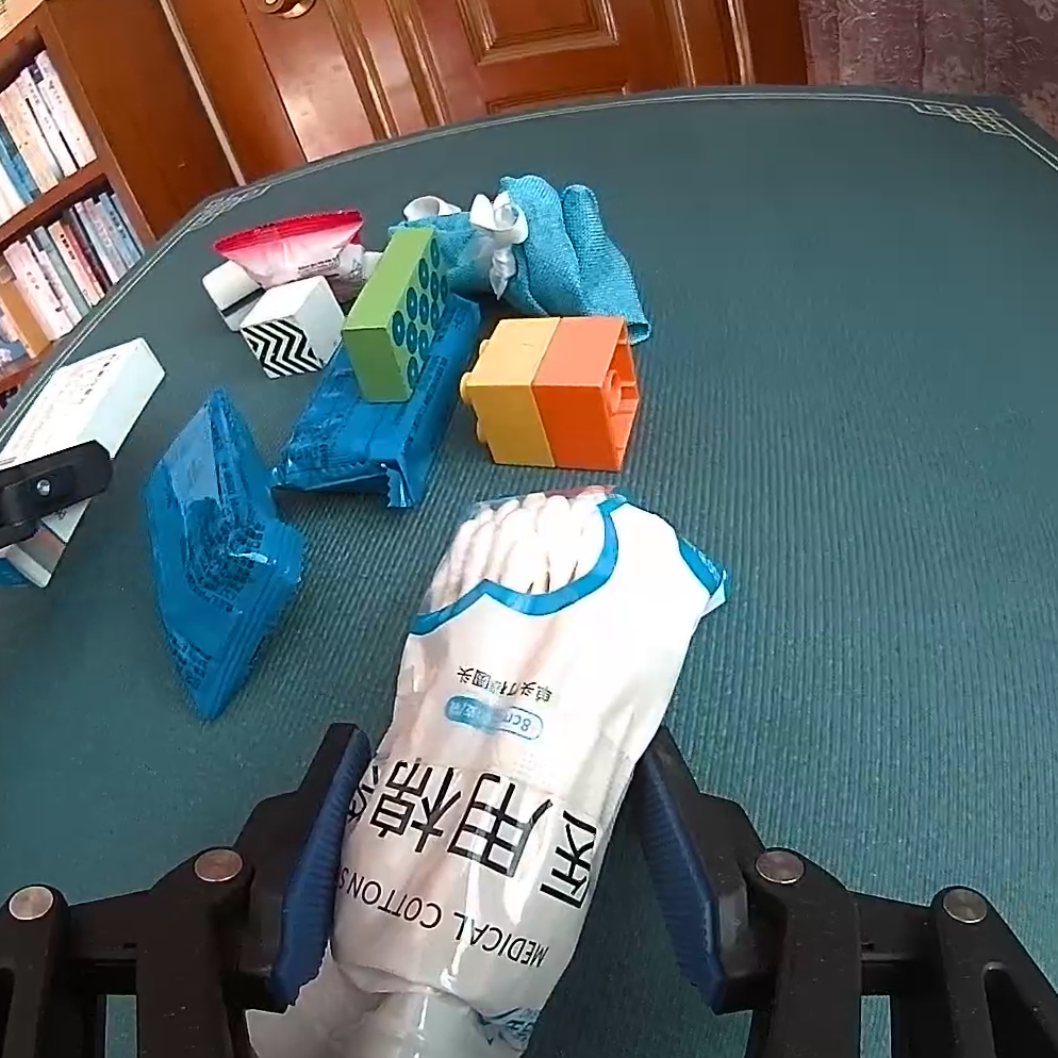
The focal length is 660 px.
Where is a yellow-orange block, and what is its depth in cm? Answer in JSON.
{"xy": [554, 396], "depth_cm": 16.7}
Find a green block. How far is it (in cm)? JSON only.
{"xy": [394, 316], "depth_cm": 17.5}
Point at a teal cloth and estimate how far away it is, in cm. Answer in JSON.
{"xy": [559, 258], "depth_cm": 18.8}
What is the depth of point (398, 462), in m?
0.182
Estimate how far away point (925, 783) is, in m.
0.108
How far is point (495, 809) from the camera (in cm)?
8.9
